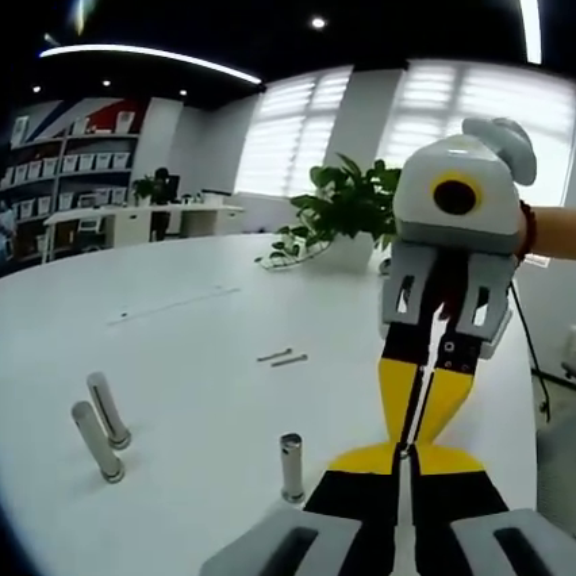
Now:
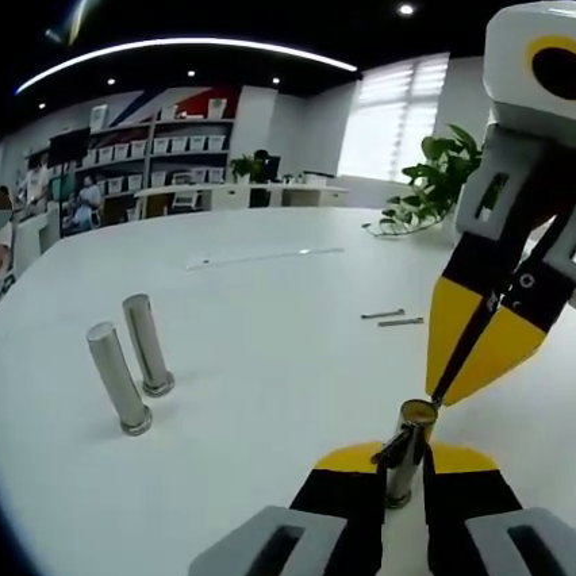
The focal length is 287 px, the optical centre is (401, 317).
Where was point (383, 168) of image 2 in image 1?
[277, 184]
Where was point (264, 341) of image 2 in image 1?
[187, 391]
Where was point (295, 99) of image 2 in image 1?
[198, 112]
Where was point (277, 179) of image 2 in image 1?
[177, 199]
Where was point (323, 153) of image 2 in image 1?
[221, 170]
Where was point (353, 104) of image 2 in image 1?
[254, 118]
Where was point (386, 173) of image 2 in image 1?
[279, 189]
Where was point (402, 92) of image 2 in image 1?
[302, 106]
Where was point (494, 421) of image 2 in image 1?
[364, 434]
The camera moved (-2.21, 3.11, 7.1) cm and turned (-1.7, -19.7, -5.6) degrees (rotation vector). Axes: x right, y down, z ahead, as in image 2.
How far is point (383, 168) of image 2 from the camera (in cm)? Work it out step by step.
Match in image 1: (277, 184)
Lens distortion: too large to triangulate
Depth ≈ 321.7 cm
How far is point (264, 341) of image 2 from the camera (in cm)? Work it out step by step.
Match in image 1: (187, 391)
Lens distortion: too large to triangulate
Depth ≈ 21.7 cm
